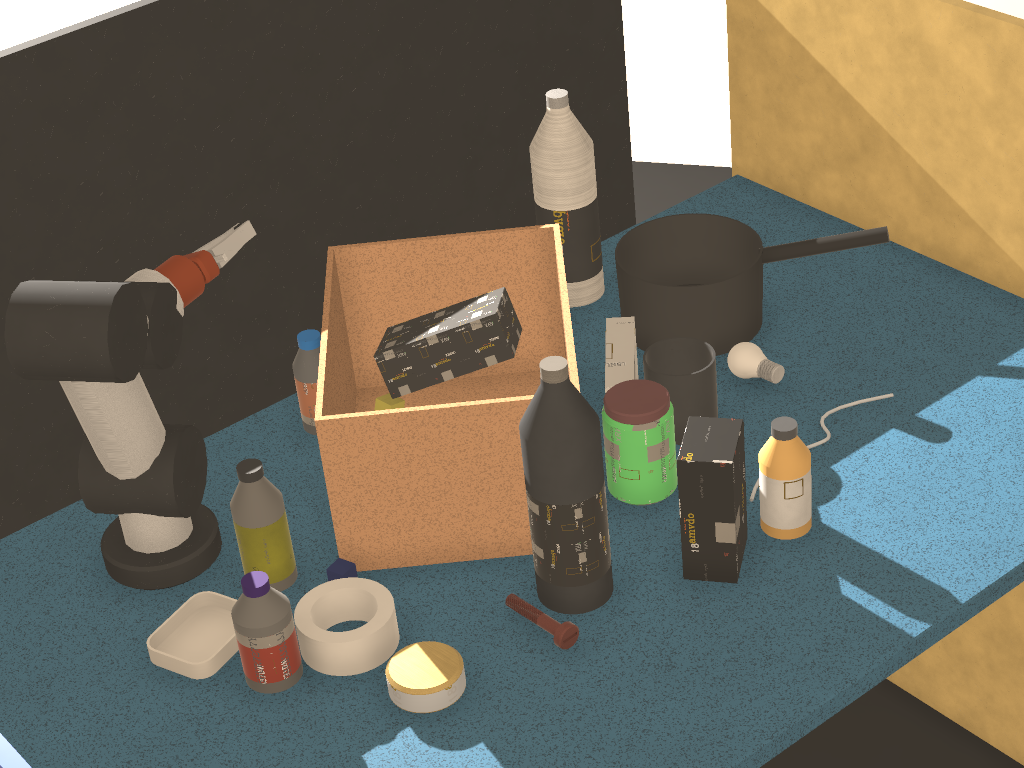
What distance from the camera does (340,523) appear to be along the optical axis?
2.291 m

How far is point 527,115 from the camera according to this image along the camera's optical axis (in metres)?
3.122

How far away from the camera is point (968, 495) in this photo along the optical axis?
234.4 cm

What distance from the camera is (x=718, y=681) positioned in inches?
83.27

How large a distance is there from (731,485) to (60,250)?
3.385 feet

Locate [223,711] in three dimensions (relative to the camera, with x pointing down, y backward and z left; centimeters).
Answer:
(35.7, -214.8, 31.5)

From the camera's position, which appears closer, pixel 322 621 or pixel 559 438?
pixel 559 438

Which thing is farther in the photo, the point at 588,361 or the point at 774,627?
the point at 588,361

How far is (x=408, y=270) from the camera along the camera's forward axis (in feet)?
8.401

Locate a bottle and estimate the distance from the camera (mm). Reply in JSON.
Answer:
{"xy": [569, 196], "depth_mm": 2691}

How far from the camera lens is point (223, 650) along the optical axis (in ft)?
7.237

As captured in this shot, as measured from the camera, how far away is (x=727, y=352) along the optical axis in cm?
265.2

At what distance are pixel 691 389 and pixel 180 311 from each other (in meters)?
0.652

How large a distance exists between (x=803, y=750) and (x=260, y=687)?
4.279 ft

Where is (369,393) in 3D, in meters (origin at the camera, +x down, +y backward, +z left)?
(0.013, -2.645, 0.191)

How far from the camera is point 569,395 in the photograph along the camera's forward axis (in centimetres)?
210.2

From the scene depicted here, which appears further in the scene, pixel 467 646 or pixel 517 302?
pixel 517 302

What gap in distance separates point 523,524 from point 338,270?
46.8 cm
